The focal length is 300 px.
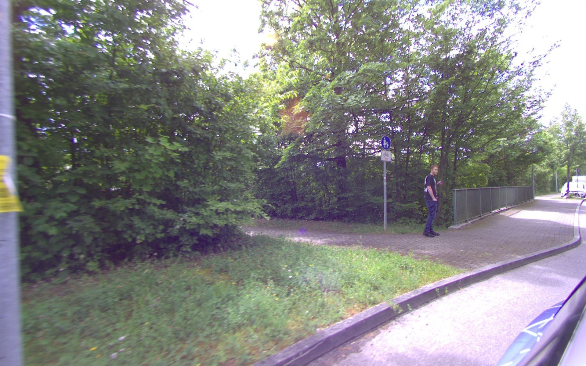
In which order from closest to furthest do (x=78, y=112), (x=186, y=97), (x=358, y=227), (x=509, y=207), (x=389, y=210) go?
(x=78, y=112) → (x=186, y=97) → (x=358, y=227) → (x=389, y=210) → (x=509, y=207)

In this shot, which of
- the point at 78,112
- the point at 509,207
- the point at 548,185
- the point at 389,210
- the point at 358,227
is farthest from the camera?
the point at 548,185

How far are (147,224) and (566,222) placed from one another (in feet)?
43.7

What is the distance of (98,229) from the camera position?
3943mm

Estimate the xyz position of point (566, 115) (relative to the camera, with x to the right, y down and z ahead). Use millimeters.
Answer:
(25923, -5757, 28282)

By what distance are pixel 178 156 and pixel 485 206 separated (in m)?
11.9

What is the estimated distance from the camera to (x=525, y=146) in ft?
64.4

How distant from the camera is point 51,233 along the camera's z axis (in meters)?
3.69

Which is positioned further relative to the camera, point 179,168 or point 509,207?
point 509,207

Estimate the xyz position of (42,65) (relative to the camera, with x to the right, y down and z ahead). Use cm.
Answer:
(-252, -112, 310)

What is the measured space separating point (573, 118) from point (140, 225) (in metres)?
37.5

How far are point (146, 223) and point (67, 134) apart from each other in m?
1.44

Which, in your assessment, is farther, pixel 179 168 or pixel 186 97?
pixel 179 168

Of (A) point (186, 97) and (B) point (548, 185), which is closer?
(A) point (186, 97)

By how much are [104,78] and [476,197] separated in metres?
11.8

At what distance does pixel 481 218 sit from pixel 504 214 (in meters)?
2.46

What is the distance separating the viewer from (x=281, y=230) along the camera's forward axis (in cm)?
1022

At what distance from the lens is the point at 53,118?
3753 millimetres

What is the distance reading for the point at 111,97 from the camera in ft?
12.9

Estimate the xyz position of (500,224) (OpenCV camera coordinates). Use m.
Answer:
(6.88, 1.40, 9.87)

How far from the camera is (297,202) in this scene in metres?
13.9

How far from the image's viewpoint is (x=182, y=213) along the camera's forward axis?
488 centimetres

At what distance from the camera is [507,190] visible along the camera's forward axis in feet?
51.1
